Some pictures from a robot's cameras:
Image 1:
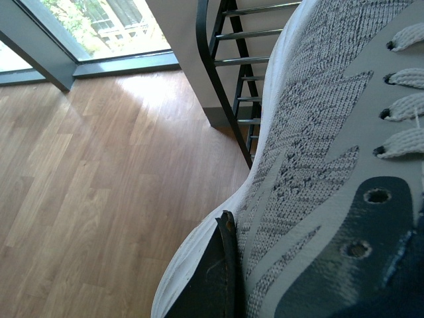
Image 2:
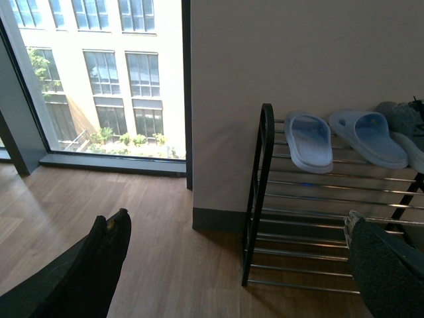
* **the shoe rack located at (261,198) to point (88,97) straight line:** 0.96 meters
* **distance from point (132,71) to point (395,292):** 1.16 meters
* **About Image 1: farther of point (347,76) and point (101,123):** Point (101,123)
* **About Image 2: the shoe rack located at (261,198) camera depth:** 0.60 meters
